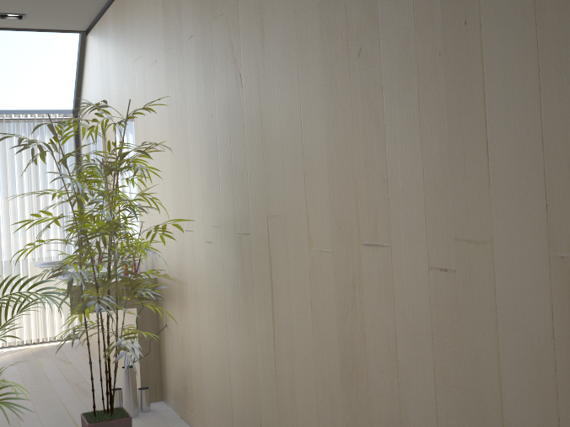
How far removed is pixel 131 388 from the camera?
437cm

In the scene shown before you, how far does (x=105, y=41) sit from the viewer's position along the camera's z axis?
5.70 m

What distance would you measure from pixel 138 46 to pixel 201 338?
200cm

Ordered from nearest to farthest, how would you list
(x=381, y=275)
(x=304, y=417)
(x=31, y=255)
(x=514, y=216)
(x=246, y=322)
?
(x=514, y=216), (x=381, y=275), (x=304, y=417), (x=246, y=322), (x=31, y=255)

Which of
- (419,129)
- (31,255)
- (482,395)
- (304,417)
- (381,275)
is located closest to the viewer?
(482,395)

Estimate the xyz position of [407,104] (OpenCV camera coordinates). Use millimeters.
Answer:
(339, -301, 2055)

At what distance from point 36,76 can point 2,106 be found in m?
1.00

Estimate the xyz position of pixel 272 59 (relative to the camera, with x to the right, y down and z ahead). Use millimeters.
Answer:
(-47, -596, 2862)

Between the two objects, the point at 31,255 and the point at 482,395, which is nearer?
the point at 482,395

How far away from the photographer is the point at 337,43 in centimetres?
239

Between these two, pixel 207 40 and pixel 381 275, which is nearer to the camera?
pixel 381 275

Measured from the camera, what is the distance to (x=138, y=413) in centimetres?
441

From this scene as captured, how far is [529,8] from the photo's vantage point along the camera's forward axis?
5.28 feet

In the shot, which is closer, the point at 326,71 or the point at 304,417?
the point at 326,71

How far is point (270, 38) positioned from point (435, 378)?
148 cm

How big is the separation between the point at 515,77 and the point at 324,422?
1.48 m

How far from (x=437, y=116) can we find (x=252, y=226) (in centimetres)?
137

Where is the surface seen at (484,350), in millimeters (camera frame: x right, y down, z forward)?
(483, 333, 1826)

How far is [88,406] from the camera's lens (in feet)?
15.3

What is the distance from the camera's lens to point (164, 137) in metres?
4.32

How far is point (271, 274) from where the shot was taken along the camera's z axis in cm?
300

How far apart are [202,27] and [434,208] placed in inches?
79.4

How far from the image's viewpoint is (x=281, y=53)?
9.15 feet
